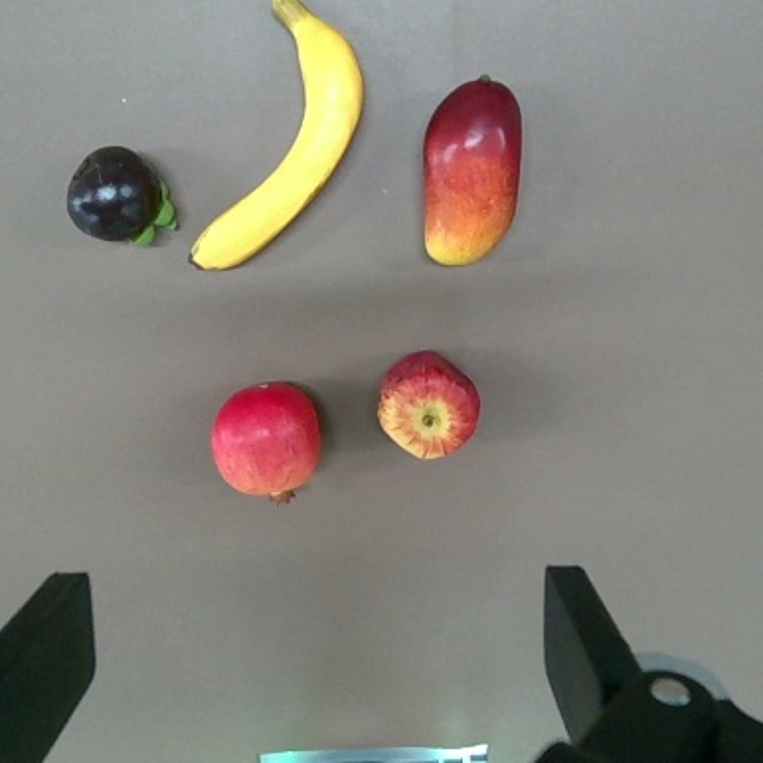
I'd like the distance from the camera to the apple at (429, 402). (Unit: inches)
20.0 in or so.
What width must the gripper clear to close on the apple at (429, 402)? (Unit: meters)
0.070 m or so.
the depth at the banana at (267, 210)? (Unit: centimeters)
I'd say 50.7 cm.
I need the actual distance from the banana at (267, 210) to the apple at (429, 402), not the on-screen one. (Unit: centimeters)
Just about 16.6 cm.
